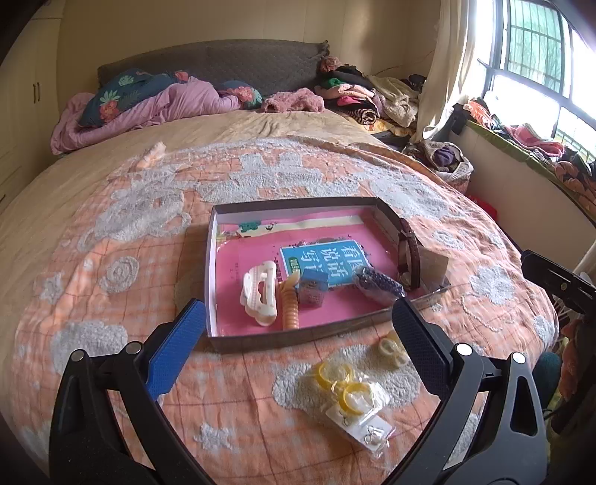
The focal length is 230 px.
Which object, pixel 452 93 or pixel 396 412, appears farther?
pixel 452 93

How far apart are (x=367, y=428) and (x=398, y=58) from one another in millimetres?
2671

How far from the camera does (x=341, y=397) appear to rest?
0.17 m

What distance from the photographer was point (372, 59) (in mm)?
1795

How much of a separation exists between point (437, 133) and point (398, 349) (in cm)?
190.5

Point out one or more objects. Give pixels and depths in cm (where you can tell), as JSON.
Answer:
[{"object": "shallow box", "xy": [212, 257]}, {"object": "orange spiral tie", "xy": [289, 304]}, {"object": "small blue box", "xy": [313, 287], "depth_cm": 24.4}, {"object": "window ledge", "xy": [510, 149]}, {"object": "purple blanket", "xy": [149, 100], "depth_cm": 98.2}]

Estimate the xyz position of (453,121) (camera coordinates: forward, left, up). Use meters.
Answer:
(1.443, -1.338, 1.002)

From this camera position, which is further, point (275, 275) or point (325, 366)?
point (275, 275)

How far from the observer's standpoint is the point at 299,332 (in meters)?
0.21

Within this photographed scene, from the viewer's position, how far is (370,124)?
149.3 centimetres

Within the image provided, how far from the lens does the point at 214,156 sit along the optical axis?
0.62 metres

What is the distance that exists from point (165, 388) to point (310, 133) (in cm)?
99.6

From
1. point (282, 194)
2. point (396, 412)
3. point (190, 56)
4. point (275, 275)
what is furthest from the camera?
point (190, 56)

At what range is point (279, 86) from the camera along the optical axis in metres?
1.66

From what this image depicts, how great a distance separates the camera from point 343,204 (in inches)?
16.04

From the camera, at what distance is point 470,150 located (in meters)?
1.38

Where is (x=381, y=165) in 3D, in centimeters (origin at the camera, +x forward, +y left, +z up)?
(67.1, -26.7, 23.0)

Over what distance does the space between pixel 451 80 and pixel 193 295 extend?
2.00 meters
